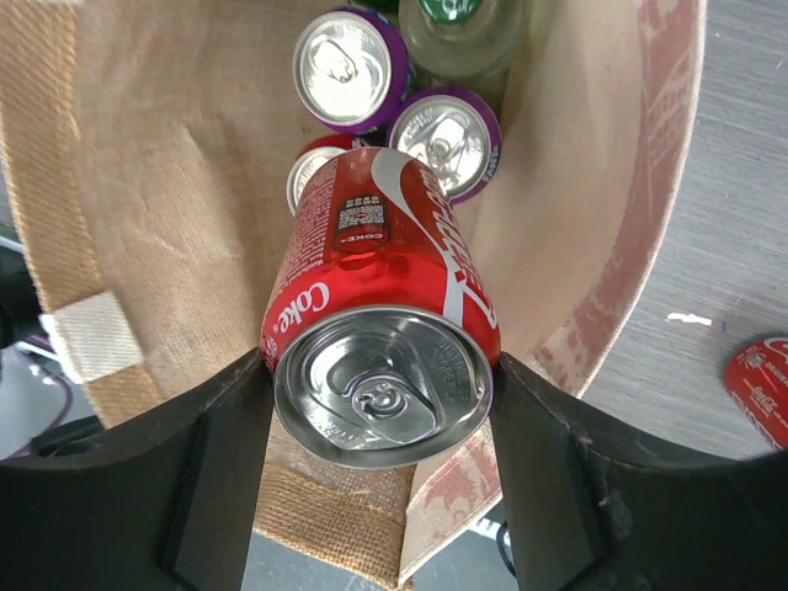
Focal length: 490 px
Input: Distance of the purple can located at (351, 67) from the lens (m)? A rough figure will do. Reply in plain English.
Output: Relative to the camera, the purple can located at (351, 67) sits at a depth of 0.25 metres.
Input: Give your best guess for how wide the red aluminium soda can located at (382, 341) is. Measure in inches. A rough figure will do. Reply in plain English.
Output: The true width of the red aluminium soda can located at (382, 341) is 2 inches.
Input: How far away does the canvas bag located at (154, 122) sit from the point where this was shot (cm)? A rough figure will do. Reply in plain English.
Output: The camera sees the canvas bag located at (154, 122) at a depth of 24 centimetres.
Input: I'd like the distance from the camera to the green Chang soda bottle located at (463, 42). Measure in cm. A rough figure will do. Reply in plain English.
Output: Along the camera's viewing axis, the green Chang soda bottle located at (463, 42) is 22 centimetres out.
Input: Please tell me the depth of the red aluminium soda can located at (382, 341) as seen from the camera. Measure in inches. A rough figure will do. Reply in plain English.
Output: The estimated depth of the red aluminium soda can located at (382, 341) from the camera is 4 inches.
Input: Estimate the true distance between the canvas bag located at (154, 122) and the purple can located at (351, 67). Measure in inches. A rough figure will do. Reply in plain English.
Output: distance from the canvas bag located at (154, 122) to the purple can located at (351, 67) is roughly 4 inches
